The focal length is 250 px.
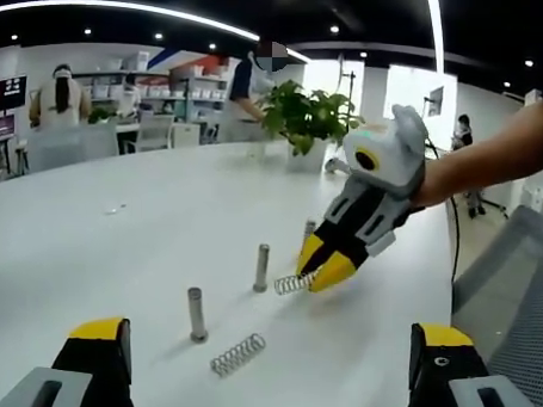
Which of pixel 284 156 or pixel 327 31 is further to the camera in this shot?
pixel 327 31

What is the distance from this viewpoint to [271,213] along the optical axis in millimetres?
503

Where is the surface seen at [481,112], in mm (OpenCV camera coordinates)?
(3959, -1744, 3307)

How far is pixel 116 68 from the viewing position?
3394 mm

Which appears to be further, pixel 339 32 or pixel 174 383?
pixel 339 32

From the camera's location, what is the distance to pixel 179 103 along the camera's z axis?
3.661 metres

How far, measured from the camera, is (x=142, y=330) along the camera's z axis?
19.8 cm

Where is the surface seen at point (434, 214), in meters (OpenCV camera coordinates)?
(0.447, 0.028, 0.587)

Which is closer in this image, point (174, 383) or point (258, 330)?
point (174, 383)

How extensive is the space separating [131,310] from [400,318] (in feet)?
0.967

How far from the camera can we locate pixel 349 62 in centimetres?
459.3

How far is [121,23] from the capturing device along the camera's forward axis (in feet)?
10.084

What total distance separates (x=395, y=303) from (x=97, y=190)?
2.248ft

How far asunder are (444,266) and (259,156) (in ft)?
2.364

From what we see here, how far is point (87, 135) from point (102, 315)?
1067 mm

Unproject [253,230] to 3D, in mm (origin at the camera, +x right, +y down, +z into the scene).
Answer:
(-30, 46, 426)

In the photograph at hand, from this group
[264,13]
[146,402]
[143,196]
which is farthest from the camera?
[264,13]

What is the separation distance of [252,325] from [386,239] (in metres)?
0.154

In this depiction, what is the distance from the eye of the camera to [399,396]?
0.144 metres

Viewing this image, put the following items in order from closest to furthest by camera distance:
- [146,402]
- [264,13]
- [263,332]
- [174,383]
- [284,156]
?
[146,402] < [174,383] < [263,332] < [284,156] < [264,13]

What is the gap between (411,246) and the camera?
0.407m

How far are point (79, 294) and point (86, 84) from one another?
458.6 centimetres

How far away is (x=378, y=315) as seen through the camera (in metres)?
0.245
